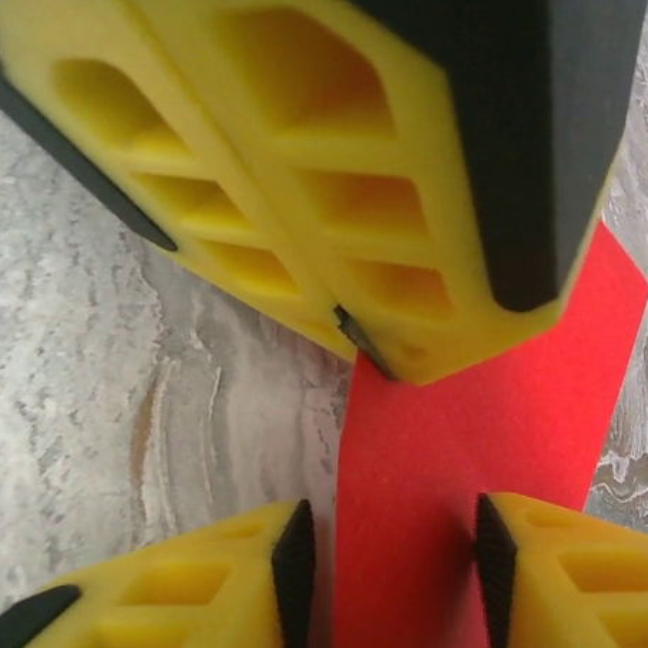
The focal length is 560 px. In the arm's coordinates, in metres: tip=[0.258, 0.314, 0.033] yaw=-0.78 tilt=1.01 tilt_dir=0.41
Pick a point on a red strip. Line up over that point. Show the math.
Red strip: at (499, 396)
Where the gripper would land: (390, 523)
Offset right in the picture ≈ 0.027 m
Offset up in the picture ≈ 0.025 m
Picture right, in the arm's axes = (cos(yaw), sin(yaw)) = (cos(-0.78), sin(-0.78)) = (0.711, -0.703)
Picture up, in the arm's axes = (-sin(yaw), cos(yaw)) = (0.703, 0.711)
Move = offset right × picture right + offset up × picture up = 0.027 × (0.711, -0.703) + 0.025 × (0.703, 0.711) = (0.037, -0.001) m
Target = tip + move = (0.258, 0.314) + (0.037, -0.001) = (0.295, 0.313) m
Length of the move = √(0.037² + (-0.001)²) = 0.037 m
Lined up already (within 0.02 m)? 0.037 ≥ 0.02, so no
